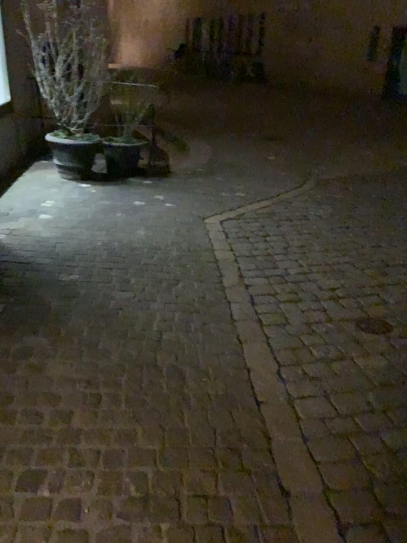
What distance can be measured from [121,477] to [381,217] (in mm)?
3769

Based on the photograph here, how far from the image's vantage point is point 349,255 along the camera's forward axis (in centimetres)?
390

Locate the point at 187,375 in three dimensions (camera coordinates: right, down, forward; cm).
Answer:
(-7, 46, 235)

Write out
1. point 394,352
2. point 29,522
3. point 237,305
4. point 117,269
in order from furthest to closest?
point 117,269, point 237,305, point 394,352, point 29,522

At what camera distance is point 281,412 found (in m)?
2.15

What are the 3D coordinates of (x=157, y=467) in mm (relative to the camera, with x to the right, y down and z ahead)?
(-159, 672, 1816)

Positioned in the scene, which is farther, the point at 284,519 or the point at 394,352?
the point at 394,352

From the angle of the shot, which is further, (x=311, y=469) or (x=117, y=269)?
(x=117, y=269)

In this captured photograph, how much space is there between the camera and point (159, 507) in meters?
1.66

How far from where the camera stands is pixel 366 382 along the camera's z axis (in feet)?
7.79

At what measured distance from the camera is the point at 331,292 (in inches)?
129

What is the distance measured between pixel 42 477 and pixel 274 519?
76cm

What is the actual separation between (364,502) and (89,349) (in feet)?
4.39

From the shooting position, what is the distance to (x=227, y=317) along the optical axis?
289 cm

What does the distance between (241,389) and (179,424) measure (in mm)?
368

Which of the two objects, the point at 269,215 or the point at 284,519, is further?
the point at 269,215

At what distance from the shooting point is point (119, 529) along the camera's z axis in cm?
157

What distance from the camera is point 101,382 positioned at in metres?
2.23

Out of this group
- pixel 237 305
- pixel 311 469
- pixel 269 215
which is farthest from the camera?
pixel 269 215

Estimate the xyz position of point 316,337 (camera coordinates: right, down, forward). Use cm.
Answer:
(59, 34, 275)

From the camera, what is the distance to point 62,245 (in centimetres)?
368

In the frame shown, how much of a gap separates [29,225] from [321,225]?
240 centimetres

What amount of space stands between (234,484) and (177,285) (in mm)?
1609
